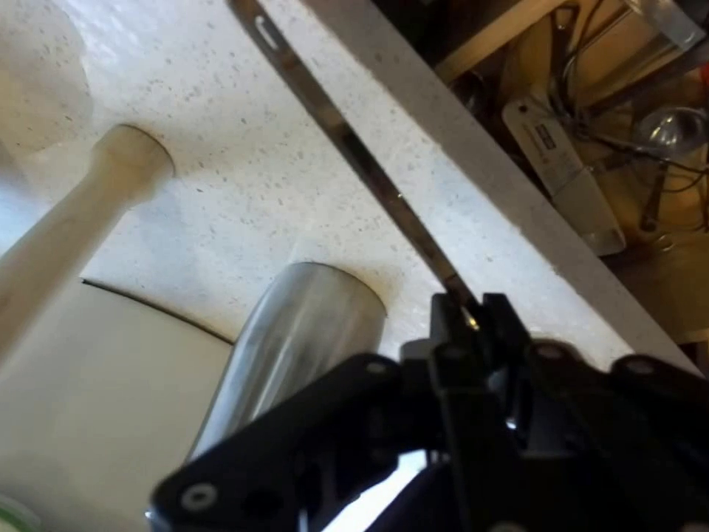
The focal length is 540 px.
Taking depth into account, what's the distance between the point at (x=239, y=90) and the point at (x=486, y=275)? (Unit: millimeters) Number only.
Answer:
154
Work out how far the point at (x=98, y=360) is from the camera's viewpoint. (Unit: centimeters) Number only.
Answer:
45.1
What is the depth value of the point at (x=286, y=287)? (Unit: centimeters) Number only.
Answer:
33.7
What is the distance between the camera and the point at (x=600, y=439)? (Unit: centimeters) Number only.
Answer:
9.0
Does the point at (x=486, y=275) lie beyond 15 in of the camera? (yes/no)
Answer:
No
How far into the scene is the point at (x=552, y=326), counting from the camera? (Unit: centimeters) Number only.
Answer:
30.0
